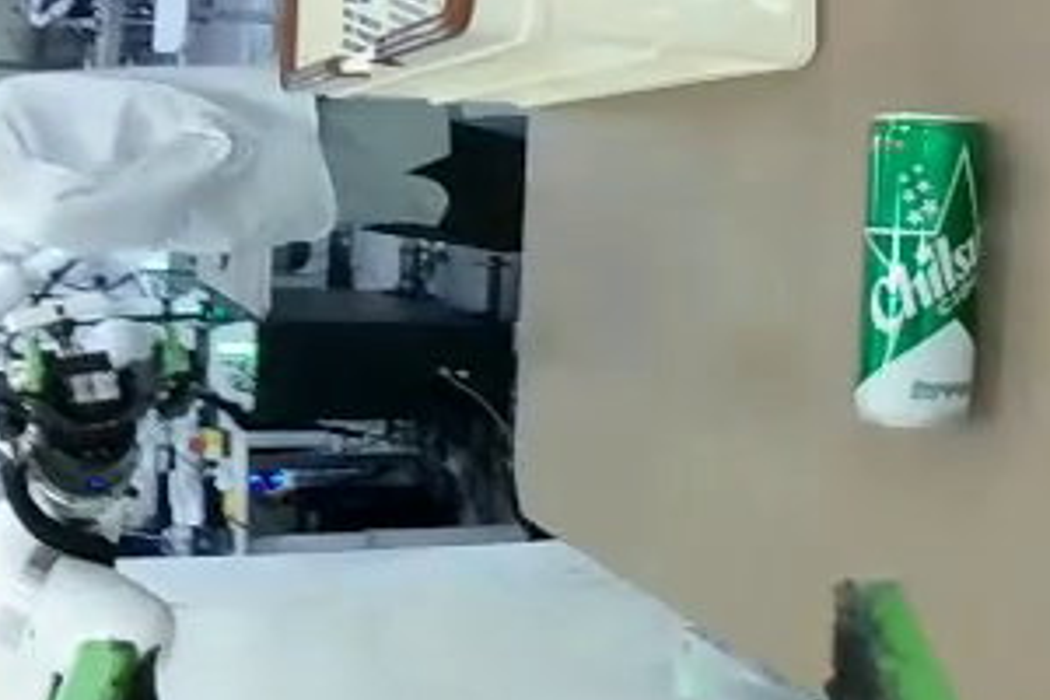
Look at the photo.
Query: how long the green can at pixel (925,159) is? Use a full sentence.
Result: The overall length of the green can at pixel (925,159) works out to 13 centimeters.
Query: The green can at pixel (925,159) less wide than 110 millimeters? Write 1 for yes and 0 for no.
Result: 1
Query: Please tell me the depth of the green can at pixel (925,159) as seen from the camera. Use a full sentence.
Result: From where the picture was taken, the green can at pixel (925,159) is about 51 centimeters away.
